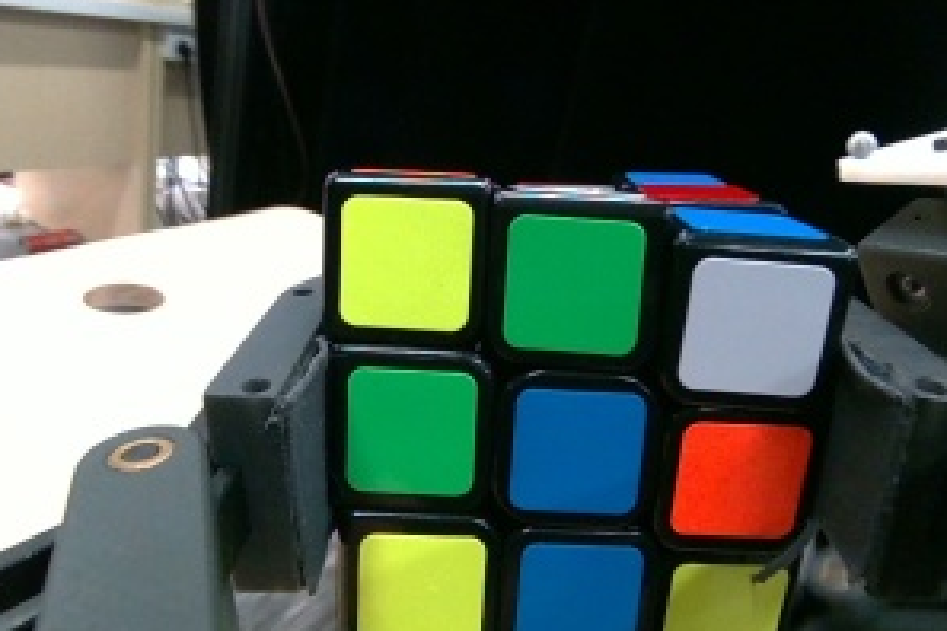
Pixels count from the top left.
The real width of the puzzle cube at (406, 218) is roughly 1.9 centimetres.
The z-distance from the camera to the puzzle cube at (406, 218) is 8.1 centimetres.
